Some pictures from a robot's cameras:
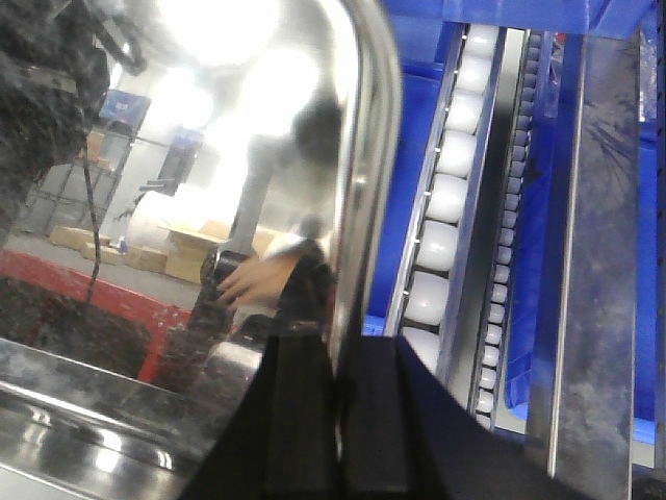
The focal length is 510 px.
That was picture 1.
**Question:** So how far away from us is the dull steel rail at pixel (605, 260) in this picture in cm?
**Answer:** 28.4 centimeters

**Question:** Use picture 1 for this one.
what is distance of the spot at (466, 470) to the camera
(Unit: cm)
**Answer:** 6.9 centimeters

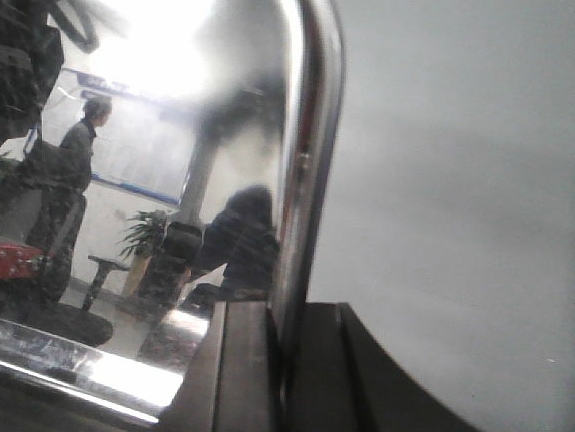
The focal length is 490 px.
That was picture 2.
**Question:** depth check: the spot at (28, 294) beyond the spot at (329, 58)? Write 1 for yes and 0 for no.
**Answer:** 0

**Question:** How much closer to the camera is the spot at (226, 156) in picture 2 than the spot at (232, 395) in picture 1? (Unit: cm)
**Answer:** 4.6 centimeters

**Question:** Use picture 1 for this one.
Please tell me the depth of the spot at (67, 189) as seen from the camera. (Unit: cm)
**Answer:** 21.3 centimeters

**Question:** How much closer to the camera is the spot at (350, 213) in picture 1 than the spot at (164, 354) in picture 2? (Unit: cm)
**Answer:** 8.5 centimeters

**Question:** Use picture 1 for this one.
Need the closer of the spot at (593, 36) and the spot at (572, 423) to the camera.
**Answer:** the spot at (572, 423)

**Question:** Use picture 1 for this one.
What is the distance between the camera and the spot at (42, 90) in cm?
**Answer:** 20.6 centimeters

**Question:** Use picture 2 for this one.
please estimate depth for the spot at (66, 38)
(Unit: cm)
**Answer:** 19.6 centimeters

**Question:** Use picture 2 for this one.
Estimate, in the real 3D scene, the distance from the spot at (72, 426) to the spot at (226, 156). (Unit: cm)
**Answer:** 14.1 centimeters

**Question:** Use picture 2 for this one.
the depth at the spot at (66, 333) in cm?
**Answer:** 22.1 centimeters

